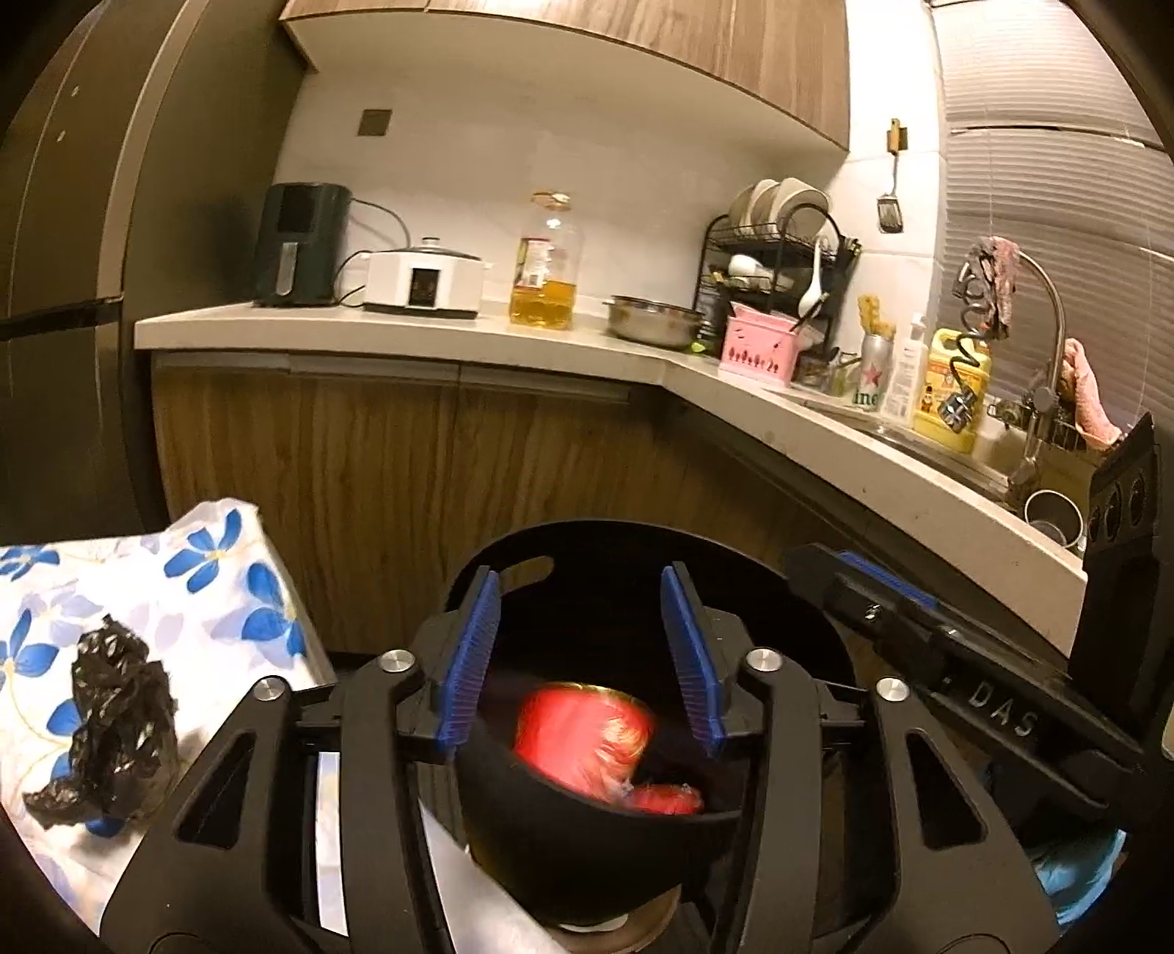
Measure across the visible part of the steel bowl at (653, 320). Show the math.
Physical size ≈ 23.1 cm
Edges: (608, 315), (696, 332)
Size in pixels = √((696 − 608)² + (332 − 315)²) = 90 px
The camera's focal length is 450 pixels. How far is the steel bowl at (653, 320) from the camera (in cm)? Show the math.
Distance = focal length × physical size / size in pixels = 450 × 23.1 / 90 = 115.5 cm
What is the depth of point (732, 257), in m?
1.093
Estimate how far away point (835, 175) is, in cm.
94.9
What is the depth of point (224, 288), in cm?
75.6
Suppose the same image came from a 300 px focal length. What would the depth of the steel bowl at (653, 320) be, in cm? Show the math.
Distance = focal length × physical size / size in pixels = 300 × 23.1 / 90 = 77.0 cm
